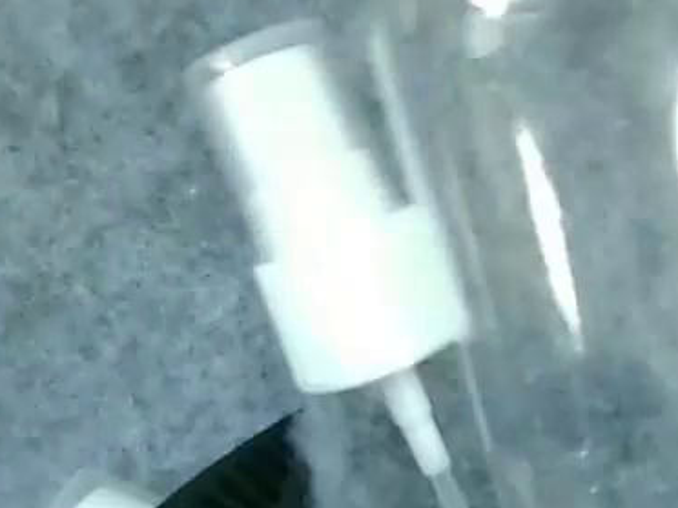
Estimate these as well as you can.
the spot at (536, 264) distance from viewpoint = 12 cm.
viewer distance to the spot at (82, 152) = 12 cm.
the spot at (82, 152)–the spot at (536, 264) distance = 7 cm.
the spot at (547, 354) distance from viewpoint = 12 cm.
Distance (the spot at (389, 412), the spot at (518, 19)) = 6 cm.
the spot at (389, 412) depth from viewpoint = 13 cm.
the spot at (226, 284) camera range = 13 cm.
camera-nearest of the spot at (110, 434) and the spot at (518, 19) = The spot at (518, 19).
